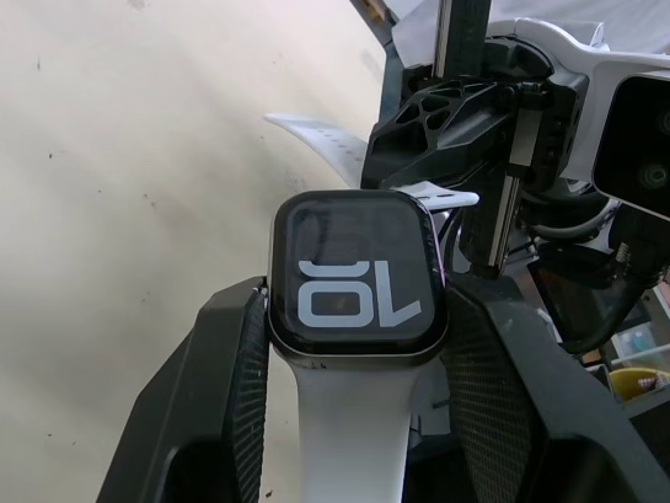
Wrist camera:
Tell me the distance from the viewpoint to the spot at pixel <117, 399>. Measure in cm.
The spot at pixel <117, 399> sits about 15.3 cm away.
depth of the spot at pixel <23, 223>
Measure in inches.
About 6.0 in.
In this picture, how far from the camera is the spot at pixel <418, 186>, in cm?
12.1 cm from the camera.
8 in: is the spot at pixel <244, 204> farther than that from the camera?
Yes.
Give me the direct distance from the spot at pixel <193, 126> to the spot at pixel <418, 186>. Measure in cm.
~16.7 cm
